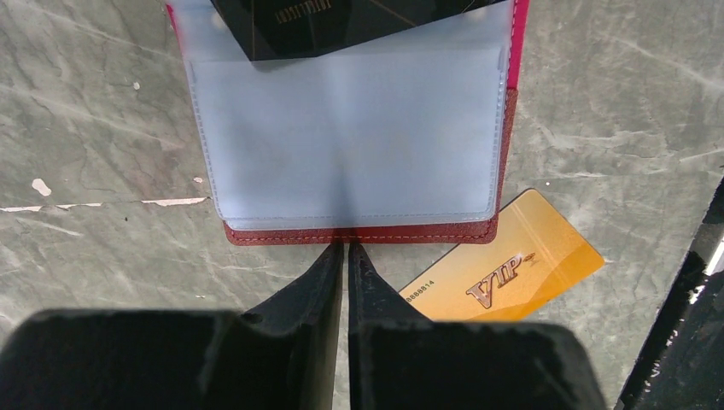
Q: Camera's view: is leftward or rightward the way to push the dark card at (x=341, y=21) so it ends up touching the gold VIP card at (x=512, y=268)?
A: rightward
Q: Which of the dark card at (x=341, y=21) or the gold VIP card at (x=512, y=268) would a right-to-left scan of the image pass over second?
A: the dark card
Q: Suppose one were moved onto the camera's line of sight to the other, both keeping their distances. Which of the dark card at (x=341, y=21) or the gold VIP card at (x=512, y=268) would do the blocking?
A: the dark card
